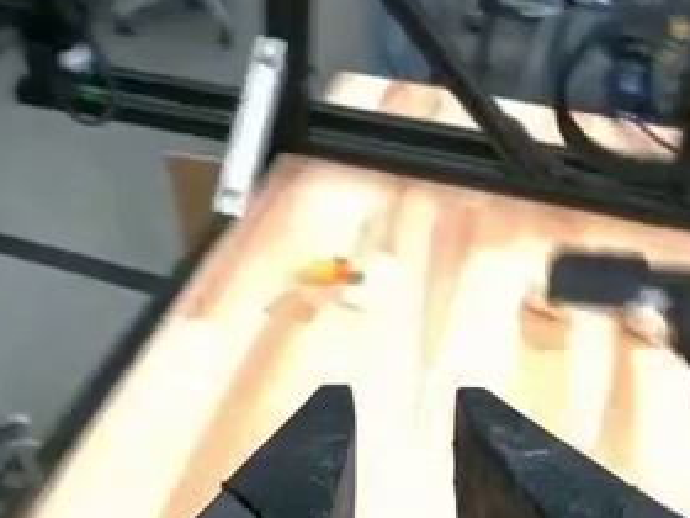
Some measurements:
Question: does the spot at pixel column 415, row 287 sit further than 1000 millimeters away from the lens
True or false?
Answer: False.

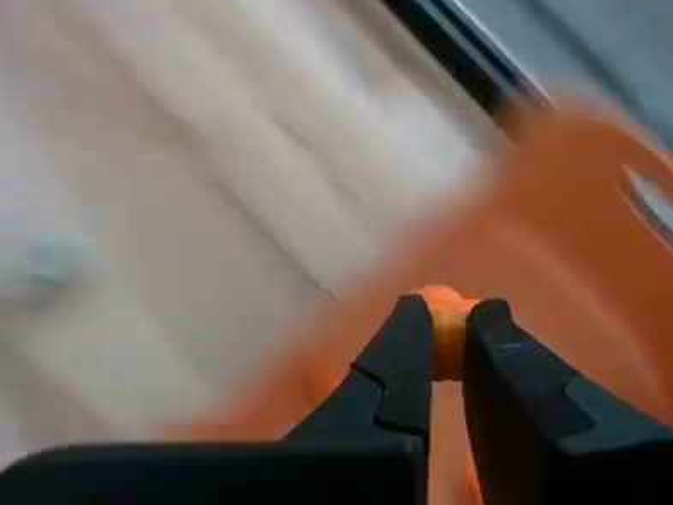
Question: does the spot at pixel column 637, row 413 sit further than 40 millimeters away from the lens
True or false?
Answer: True.

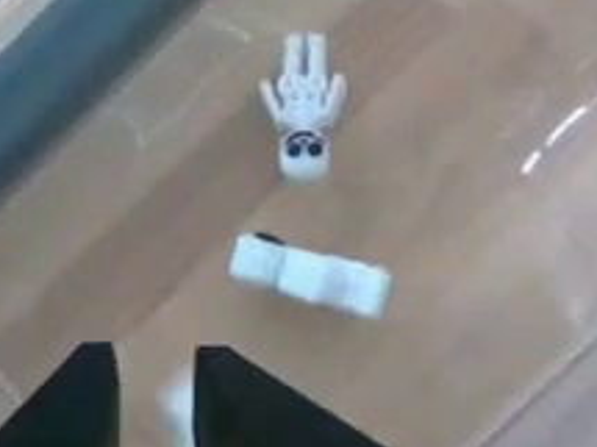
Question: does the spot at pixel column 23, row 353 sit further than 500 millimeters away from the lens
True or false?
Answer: False.

